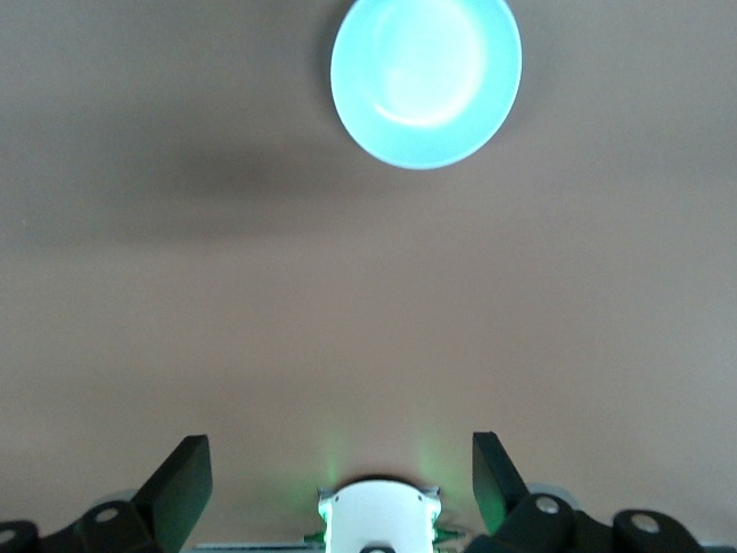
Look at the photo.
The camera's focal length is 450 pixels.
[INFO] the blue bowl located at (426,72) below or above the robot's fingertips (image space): above
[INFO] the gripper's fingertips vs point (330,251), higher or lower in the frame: lower
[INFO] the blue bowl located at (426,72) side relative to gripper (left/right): right
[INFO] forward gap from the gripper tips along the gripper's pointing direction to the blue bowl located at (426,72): 0.17 m
